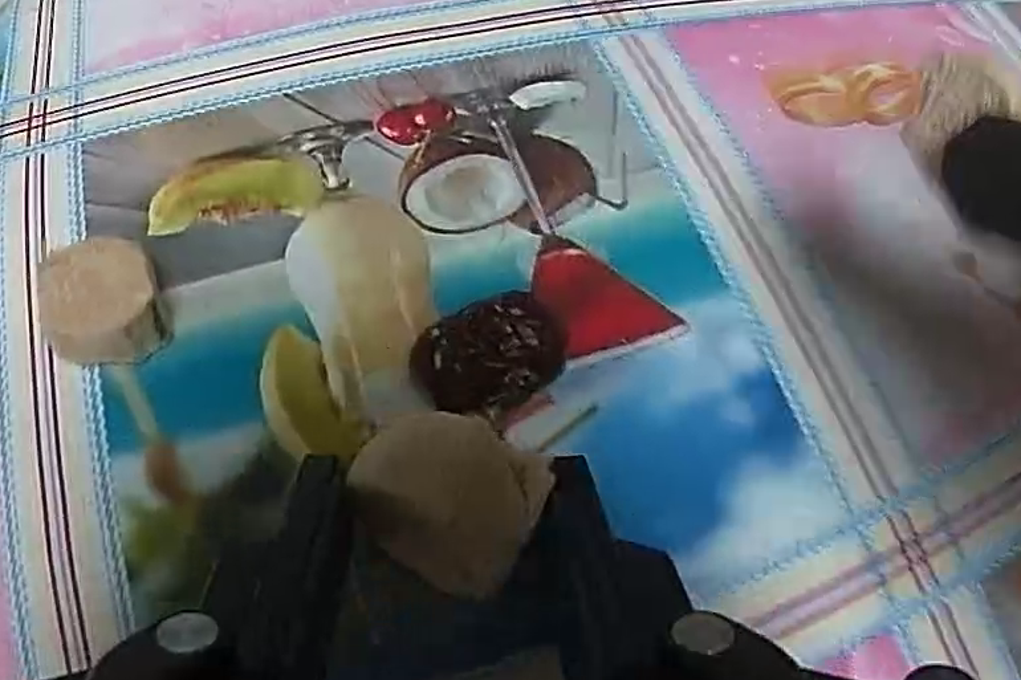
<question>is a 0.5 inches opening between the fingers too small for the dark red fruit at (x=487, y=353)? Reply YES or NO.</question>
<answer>YES</answer>
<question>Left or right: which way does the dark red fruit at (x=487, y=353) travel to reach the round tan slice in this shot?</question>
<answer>left</answer>
